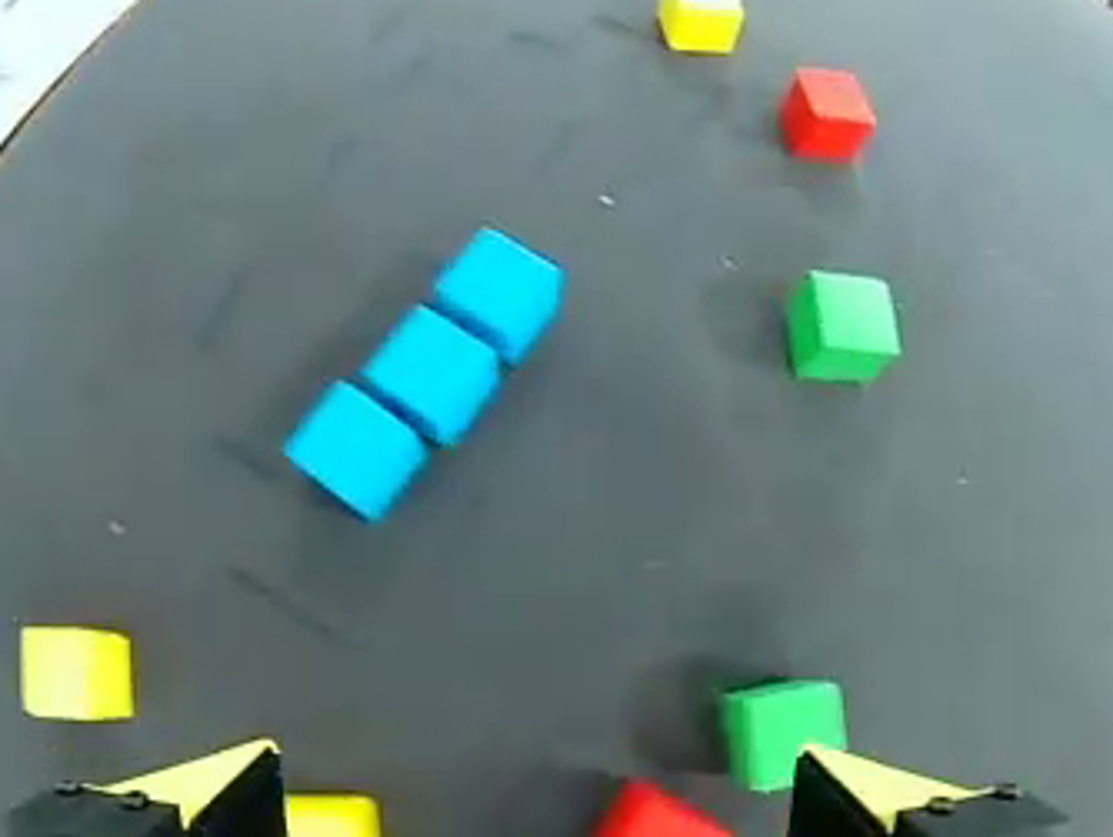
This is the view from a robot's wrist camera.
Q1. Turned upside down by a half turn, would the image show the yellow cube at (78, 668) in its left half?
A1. no

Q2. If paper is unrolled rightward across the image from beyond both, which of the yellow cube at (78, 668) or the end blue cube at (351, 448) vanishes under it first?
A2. the yellow cube

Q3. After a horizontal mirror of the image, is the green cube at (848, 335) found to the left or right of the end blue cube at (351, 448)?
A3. left

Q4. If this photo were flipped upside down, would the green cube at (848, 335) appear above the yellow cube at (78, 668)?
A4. no

